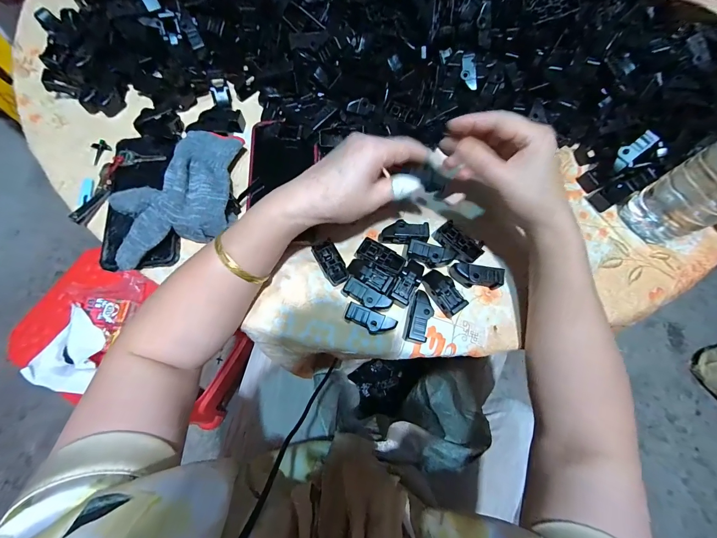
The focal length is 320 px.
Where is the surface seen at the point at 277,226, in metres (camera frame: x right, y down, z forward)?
(-0.065, -0.034, 0.254)

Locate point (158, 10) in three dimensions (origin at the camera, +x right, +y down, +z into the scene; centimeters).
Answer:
(-24.5, -31.7, 39.1)

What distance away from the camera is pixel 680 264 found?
0.344m

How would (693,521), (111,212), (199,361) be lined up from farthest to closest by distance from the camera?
(693,521) → (111,212) → (199,361)

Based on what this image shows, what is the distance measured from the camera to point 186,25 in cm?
39.1

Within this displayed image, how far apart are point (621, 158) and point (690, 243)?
12.6cm

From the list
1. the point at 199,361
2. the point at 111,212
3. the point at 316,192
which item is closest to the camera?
the point at 316,192

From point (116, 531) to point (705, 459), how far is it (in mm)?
1513

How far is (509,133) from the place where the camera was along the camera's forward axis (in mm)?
258

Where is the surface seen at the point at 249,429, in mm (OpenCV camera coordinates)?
(-171, 251, 498)

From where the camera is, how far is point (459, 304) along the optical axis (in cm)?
30.8

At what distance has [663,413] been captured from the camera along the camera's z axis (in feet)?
3.355

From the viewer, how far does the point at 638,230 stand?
35.6cm

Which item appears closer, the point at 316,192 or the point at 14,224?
the point at 316,192

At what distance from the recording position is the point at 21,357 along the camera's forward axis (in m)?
0.615

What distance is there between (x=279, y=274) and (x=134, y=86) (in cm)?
32.2

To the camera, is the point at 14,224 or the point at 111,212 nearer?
the point at 111,212

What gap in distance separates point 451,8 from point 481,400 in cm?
55.4

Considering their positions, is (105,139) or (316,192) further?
(105,139)

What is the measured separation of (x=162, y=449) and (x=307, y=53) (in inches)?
16.79

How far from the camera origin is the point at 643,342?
3.732ft

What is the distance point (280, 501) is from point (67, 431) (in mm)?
173

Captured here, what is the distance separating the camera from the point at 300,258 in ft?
1.098
